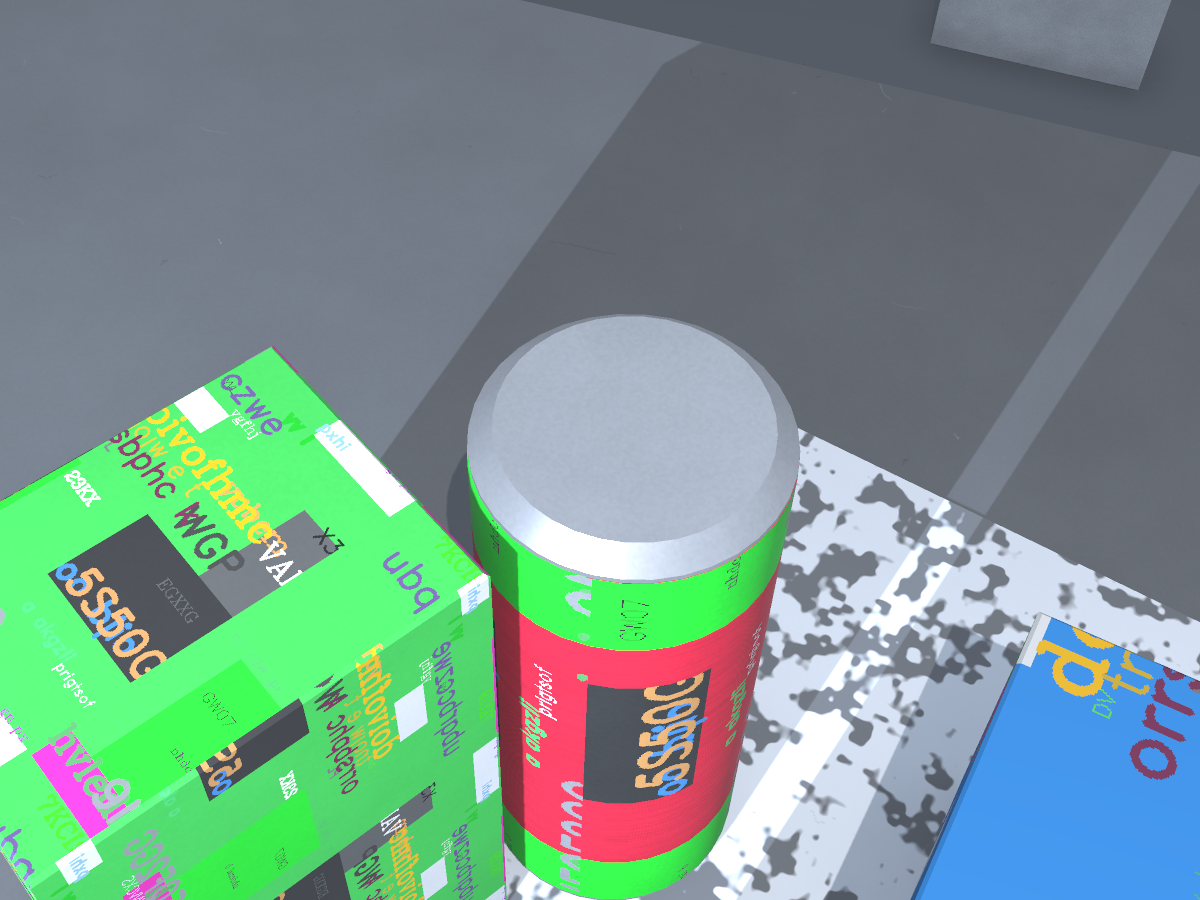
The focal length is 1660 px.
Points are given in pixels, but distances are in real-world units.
Input: Please estimate how far point (x=499, y=669) lies from point (x=770, y=12). Tell me briefly.
Output: I'd say 142.3 cm.
Input: How far does point (x=770, y=12) lie from the point of view of this shot? Tell me briefly.
Output: Somewhere near 162.5 cm.
Input: Depth estimate for the can near (x=626, y=588), please. Tell me briefly.
Output: I'd say 25.0 cm.
Input: How much distance lies between the can near (x=626, y=588) and point (x=157, y=567), point to point? Tell me briefly.
Output: Estimated: 7.0 cm.
Input: Relative to the camera, is point (x=928, y=638) nearer than point (x=499, y=669)? (yes/no)
Output: no
Input: Which of point (x=182, y=835) and point (x=695, y=828) is the camera farther from? Tell me briefly.
Output: Point (x=695, y=828) is further.
Input: For this image, determine the depth of point (x=104, y=571). Tell me briefly.
Output: I'd estimate 24.7 cm.
